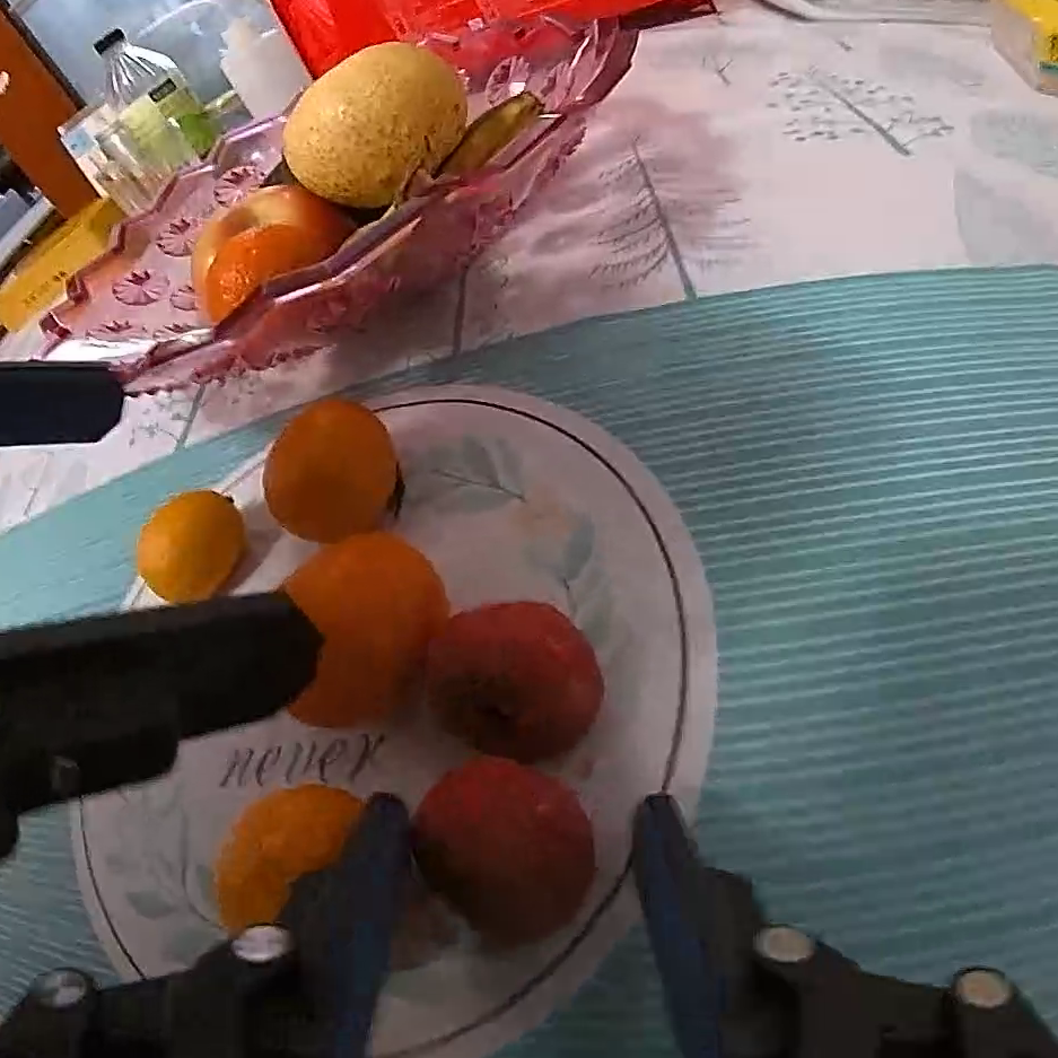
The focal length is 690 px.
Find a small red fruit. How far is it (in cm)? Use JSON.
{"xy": [514, 678], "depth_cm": 12.5}
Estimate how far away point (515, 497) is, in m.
0.18
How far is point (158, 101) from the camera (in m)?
0.42
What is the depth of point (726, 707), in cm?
13.7
